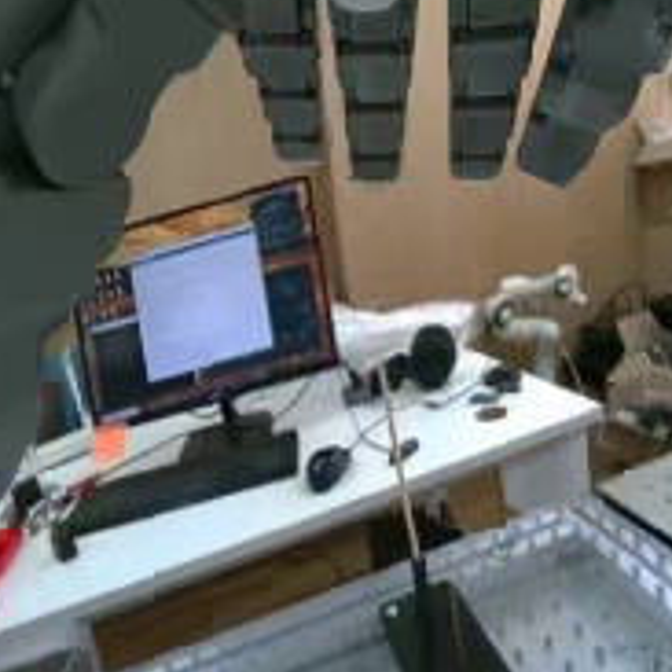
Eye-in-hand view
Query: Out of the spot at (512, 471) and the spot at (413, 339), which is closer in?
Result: the spot at (512, 471)
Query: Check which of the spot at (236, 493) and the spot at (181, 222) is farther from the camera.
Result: the spot at (181, 222)
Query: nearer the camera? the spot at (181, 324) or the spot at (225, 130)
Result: the spot at (181, 324)
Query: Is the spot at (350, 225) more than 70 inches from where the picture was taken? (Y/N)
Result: Y
